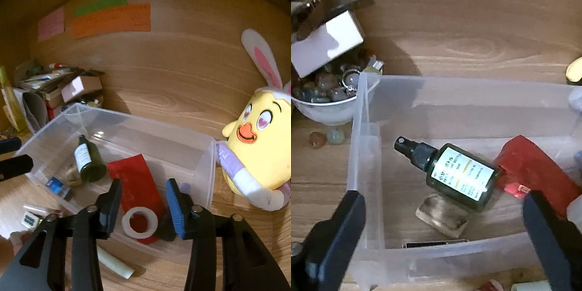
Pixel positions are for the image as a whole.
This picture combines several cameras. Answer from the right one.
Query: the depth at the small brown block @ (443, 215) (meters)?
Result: about 0.207 meters
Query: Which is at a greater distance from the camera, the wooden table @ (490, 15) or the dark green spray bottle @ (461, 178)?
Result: the wooden table
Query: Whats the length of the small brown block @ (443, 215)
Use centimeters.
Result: about 3.9 centimeters
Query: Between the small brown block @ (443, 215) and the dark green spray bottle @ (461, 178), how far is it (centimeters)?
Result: about 3.5 centimeters
